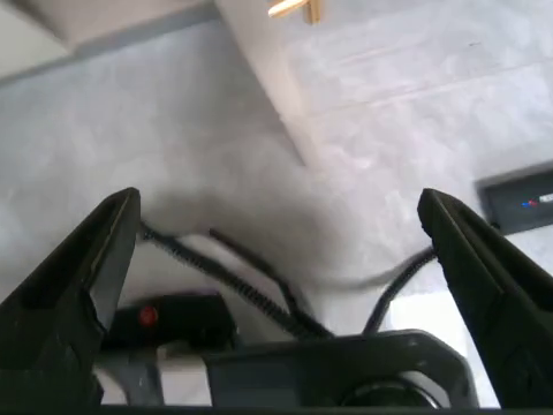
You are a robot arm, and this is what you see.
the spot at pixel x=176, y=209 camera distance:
0.865 meters
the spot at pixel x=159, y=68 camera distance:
0.871 meters
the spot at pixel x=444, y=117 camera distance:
0.775 meters
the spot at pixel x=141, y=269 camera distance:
0.847 meters
